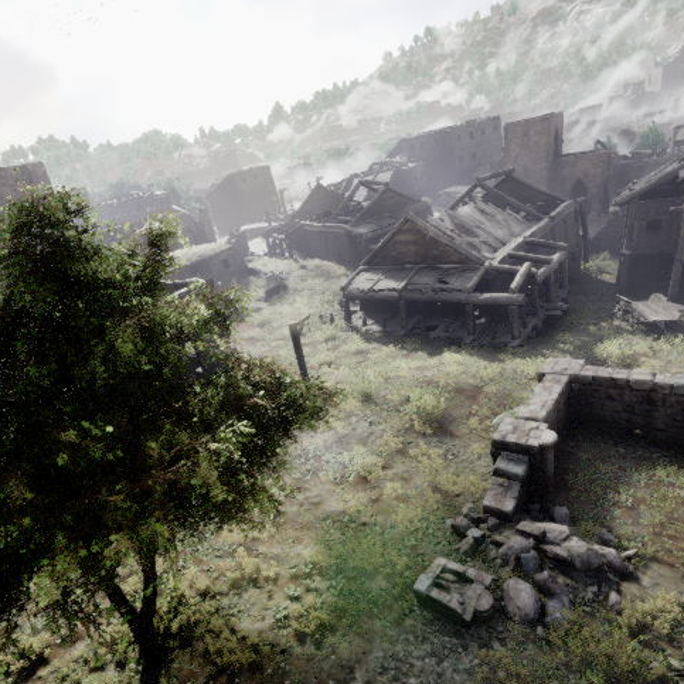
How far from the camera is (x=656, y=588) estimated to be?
1086cm

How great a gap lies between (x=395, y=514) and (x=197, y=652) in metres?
6.56

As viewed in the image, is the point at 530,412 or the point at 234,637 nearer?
the point at 234,637

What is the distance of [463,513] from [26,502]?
11767 mm

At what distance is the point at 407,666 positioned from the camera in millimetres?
9191

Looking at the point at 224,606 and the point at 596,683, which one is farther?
the point at 224,606

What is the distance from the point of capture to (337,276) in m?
41.0

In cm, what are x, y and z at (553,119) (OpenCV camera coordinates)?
(2264, -2387, 5285)

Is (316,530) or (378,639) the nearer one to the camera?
(378,639)

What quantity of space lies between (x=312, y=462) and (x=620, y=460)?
1031 centimetres

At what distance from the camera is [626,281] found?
1222 inches

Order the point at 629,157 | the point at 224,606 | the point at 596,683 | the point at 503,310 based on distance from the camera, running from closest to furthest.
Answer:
the point at 596,683 < the point at 224,606 < the point at 503,310 < the point at 629,157

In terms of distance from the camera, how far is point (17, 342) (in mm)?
6150

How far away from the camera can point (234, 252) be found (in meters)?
40.7

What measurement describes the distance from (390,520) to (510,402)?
8.27 meters

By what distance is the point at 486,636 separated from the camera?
32.2 ft

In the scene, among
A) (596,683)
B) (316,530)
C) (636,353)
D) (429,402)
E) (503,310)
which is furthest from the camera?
(503,310)

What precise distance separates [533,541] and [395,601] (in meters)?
3.86

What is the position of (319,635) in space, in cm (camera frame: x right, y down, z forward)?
(-53, 676, 997)

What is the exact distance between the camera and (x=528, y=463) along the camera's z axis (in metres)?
13.5

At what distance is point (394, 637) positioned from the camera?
386 inches

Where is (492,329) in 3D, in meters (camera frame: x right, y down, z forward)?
(7.94, -0.59, 25.01)

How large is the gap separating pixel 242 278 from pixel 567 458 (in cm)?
3104
